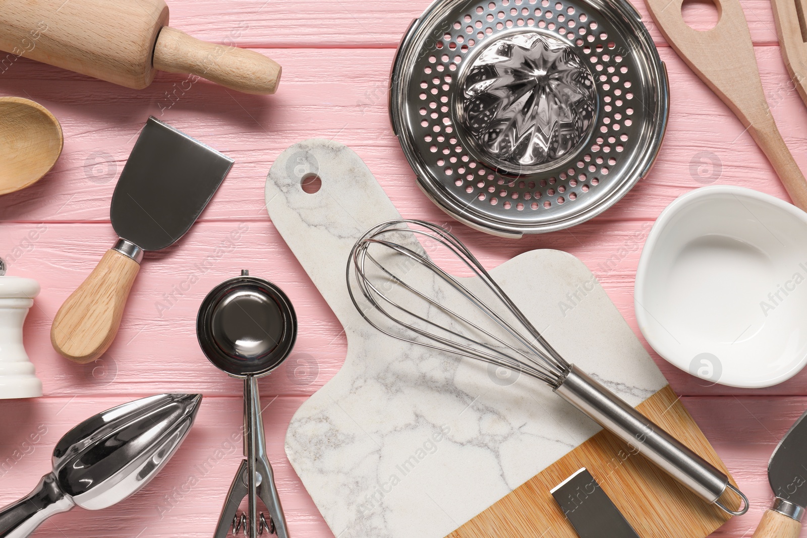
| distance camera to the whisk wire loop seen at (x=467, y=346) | 33.7 cm. |
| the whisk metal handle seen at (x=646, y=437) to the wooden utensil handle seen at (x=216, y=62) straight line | 26.9 cm. |
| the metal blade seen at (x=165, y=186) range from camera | 33.5 cm. |
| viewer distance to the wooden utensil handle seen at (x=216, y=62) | 32.0 cm. |
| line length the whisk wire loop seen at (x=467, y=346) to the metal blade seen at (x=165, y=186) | 17.2 cm. |
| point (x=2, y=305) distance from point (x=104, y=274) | 4.5 cm. |
